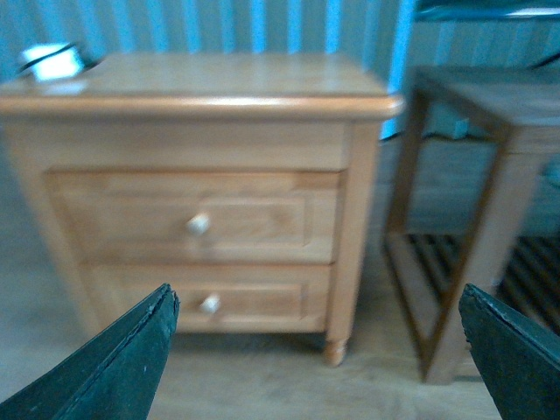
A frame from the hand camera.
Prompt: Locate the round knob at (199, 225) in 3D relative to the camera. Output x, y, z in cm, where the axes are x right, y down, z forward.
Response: (-11.0, 1.5, 47.1)

